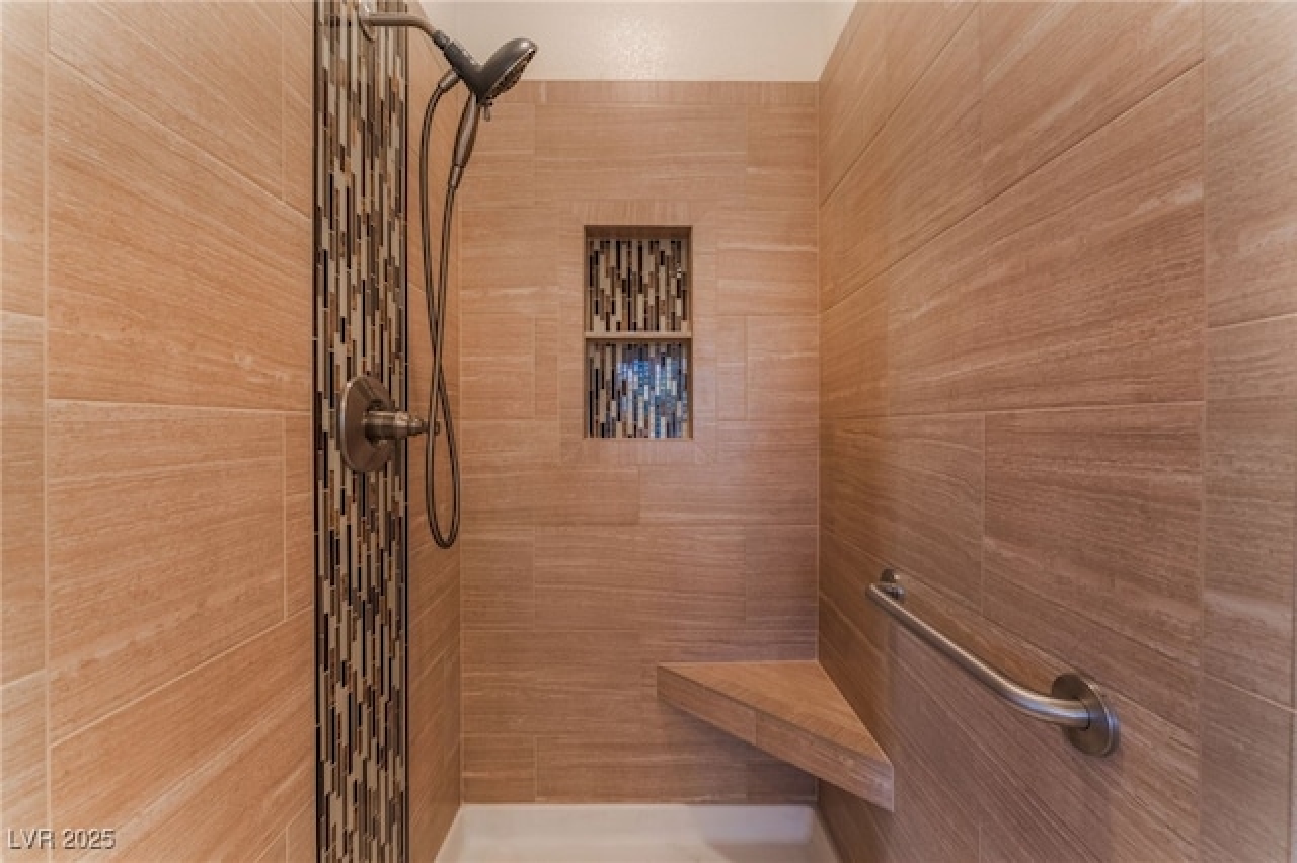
[INFO] true width of the shower head near x=489, y=69 (cm): 12
[INFO] length estimate for the recessed shower niche (cm): 57
[INFO] the recessed shower niche - width (cm): 29
